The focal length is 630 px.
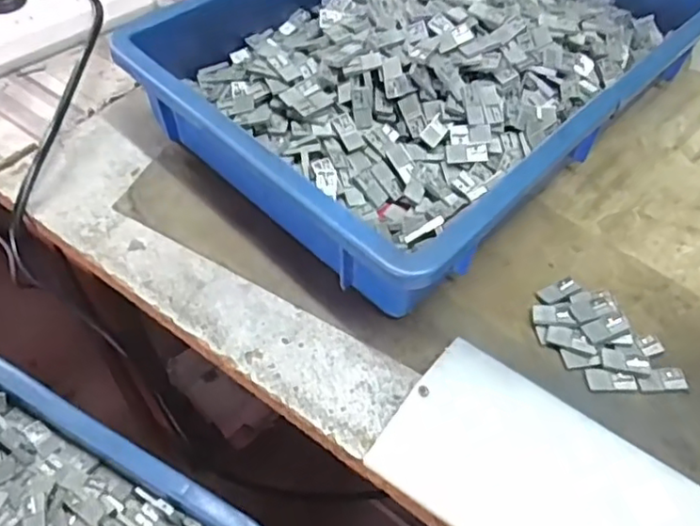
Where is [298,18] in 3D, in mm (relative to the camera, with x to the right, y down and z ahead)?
(-45, -215, 543)

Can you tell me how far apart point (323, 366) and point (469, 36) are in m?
0.262

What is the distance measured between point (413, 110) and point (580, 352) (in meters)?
0.198

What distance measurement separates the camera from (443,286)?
41.8 centimetres

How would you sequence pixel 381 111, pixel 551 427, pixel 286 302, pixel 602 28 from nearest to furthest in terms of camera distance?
pixel 551 427
pixel 286 302
pixel 381 111
pixel 602 28

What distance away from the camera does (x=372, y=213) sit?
0.433 m

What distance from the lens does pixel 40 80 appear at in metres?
0.532

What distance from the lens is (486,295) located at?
415 mm

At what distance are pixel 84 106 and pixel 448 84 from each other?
0.958 ft

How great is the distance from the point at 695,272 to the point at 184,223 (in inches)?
13.97

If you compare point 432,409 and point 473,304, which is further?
point 473,304

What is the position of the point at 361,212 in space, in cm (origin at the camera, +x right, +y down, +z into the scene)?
(0.8, -3.5, 43.1)

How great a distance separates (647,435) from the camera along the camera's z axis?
0.360 metres

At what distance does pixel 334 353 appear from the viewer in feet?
1.275

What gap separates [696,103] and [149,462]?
0.524 m

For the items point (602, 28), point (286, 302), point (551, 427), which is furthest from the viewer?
point (602, 28)

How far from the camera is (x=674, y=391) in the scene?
0.376 meters

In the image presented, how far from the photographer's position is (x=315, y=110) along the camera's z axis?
1.440 feet

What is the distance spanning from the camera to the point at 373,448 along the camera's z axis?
1.155 ft

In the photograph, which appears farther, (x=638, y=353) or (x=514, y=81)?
(x=514, y=81)

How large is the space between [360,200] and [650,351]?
20.8 cm

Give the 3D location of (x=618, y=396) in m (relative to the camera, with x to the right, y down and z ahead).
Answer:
(0.157, 0.077, 0.372)

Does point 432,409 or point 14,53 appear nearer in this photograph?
point 432,409
